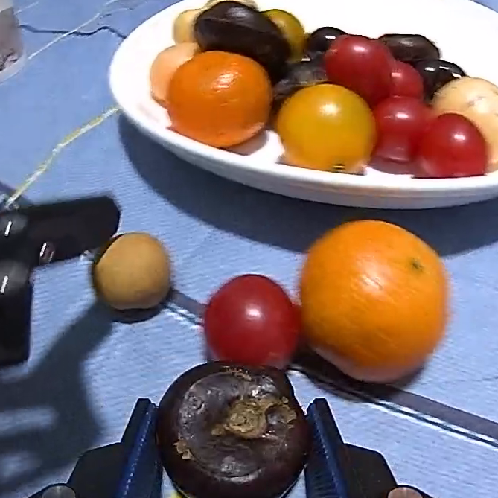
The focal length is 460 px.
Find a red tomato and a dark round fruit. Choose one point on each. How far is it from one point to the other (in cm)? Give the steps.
Red tomato: pixel (253, 324), depth ≈ 12.7 cm
Dark round fruit: pixel (232, 432), depth ≈ 10.9 cm
Gap in the image plane ≈ 2.6 cm
Depth gap = 12.7 - 10.9 = 1.8 cm
Distance = √(gap in the image plane² + depth gap²) = √(2.6² + 1.8²) = 3.2 cm
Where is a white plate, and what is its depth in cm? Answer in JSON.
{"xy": [493, 48], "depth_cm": 23.0}
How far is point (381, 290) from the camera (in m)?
0.11
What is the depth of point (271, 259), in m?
0.17
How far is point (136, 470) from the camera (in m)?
0.09
